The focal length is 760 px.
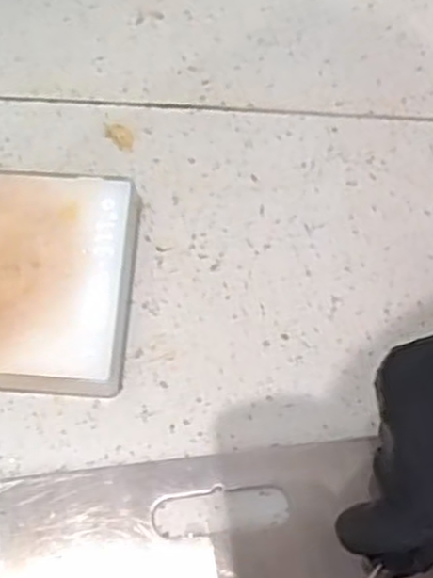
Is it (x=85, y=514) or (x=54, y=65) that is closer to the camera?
(x=85, y=514)

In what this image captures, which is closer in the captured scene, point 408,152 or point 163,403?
point 163,403

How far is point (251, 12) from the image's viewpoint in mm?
506

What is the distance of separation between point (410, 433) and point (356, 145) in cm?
22.0

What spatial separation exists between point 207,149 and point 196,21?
0.094 m

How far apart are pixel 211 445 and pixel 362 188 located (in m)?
0.179

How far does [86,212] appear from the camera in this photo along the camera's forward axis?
0.420 m

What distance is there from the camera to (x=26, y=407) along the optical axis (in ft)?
1.295

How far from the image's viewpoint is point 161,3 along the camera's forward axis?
50.8cm

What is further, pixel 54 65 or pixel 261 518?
pixel 54 65

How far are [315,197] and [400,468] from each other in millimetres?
198

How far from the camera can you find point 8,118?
47.0 centimetres

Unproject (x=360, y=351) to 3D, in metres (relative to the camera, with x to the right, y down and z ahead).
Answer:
(0.077, 0.034, 0.413)

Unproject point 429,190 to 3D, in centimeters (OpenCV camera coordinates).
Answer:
(12.4, -5.6, 45.8)

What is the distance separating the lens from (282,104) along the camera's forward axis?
18.89 inches

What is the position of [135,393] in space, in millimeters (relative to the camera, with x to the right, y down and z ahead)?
(-44, 56, 399)

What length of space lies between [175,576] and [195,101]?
0.283m

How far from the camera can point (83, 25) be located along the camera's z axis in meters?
0.499

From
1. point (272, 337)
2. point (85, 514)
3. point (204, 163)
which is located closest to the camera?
point (85, 514)

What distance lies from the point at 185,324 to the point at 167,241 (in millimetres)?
52

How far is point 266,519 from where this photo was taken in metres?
0.373

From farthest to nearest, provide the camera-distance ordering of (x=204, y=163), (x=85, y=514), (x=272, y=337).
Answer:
(x=204, y=163)
(x=272, y=337)
(x=85, y=514)

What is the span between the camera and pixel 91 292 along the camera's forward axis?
399mm
